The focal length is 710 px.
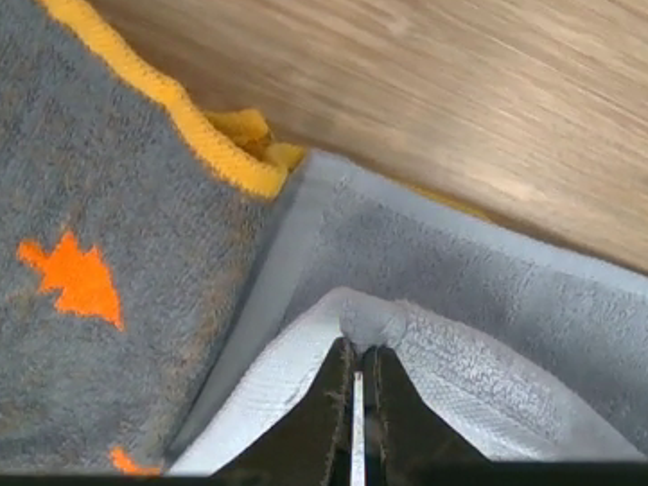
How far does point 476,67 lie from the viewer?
19.6 centimetres

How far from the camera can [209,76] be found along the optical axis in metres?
0.19

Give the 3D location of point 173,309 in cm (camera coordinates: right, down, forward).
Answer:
(-4.3, 1.9, 20.8)

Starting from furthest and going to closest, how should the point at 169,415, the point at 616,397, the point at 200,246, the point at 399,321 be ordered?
the point at 616,397 > the point at 169,415 > the point at 200,246 > the point at 399,321

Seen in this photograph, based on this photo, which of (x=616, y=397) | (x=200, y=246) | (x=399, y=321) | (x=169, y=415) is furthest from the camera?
(x=616, y=397)

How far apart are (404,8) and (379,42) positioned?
0.036 feet

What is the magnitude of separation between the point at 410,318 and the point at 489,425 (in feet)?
0.12

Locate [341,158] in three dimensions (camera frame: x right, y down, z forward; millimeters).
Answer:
(5, -24, 205)

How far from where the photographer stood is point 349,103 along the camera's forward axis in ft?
0.65

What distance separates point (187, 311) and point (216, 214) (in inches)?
1.30

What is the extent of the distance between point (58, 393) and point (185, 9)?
125mm

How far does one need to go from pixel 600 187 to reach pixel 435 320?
75mm

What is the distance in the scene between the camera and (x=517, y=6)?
0.624 feet

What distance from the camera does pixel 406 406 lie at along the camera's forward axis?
4.06 inches

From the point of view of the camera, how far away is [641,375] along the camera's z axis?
244 millimetres

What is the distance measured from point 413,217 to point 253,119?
56 millimetres

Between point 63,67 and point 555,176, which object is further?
point 555,176

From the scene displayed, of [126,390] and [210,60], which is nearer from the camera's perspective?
[210,60]

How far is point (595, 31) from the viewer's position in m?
0.19

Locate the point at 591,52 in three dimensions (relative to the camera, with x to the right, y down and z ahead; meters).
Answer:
(0.076, -0.054, 0.196)

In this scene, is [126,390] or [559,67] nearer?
[559,67]

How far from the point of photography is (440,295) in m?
0.22

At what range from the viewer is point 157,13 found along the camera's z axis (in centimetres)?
18.7
